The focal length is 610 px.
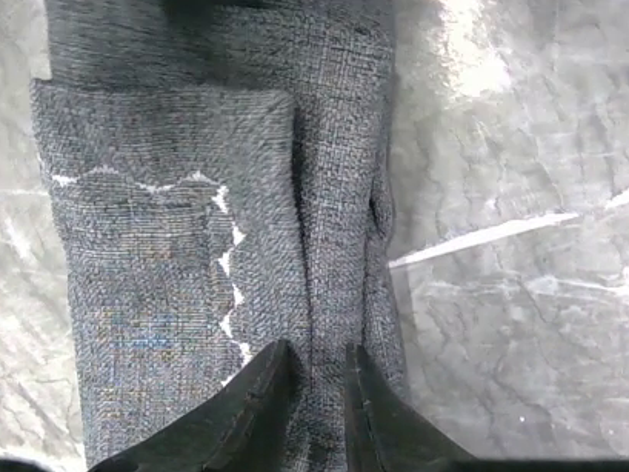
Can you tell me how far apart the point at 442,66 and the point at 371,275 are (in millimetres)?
55

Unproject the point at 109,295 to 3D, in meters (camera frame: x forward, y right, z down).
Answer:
(0.151, -0.051, 0.015)

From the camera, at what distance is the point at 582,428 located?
156 mm

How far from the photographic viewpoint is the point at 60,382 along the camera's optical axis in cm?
19.0

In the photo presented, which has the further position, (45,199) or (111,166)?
(45,199)

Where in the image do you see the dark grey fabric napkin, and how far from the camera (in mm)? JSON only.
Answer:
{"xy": [163, 257], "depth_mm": 146}

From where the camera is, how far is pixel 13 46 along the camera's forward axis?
17.6cm

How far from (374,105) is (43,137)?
0.076 meters

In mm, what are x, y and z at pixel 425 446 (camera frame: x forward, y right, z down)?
(81, 15, 29)

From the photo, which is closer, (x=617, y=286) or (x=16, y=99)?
(x=617, y=286)

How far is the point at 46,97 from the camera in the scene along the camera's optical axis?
138 mm

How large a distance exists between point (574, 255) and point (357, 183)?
5.9 cm

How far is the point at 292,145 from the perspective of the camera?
0.455 feet

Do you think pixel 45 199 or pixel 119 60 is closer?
pixel 119 60

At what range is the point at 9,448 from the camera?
198mm

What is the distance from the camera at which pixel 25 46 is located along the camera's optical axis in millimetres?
175

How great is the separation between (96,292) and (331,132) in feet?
0.229

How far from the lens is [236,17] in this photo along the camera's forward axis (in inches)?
5.18
